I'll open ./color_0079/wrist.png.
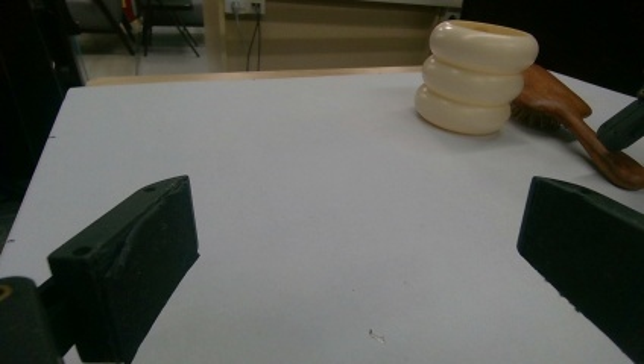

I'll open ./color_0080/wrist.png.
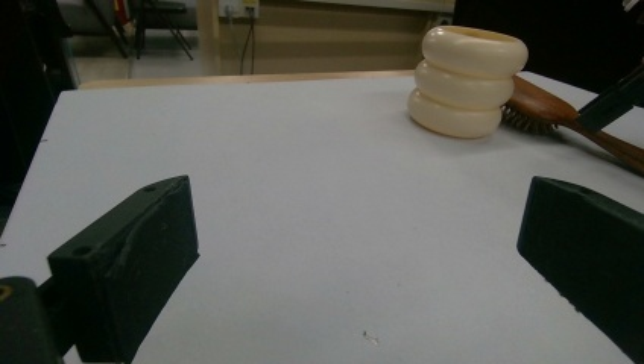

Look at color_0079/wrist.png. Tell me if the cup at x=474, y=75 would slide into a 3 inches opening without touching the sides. no
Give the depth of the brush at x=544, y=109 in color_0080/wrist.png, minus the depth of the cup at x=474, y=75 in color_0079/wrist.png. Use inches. 1.9 inches
